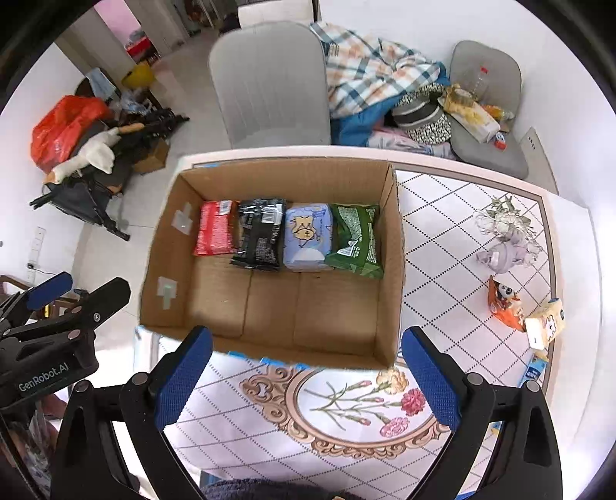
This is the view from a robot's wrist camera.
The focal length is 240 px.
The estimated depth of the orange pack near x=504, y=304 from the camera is 10.2 inches.
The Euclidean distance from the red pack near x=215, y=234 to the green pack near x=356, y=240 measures 8.7 inches.
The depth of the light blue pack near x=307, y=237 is 13.4 inches.
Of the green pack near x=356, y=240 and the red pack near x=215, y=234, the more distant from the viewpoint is the red pack.
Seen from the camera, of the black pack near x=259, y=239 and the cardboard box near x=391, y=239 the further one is the black pack.
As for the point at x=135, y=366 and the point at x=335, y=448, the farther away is the point at x=135, y=366.
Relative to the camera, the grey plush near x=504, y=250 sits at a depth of 11.2 inches.
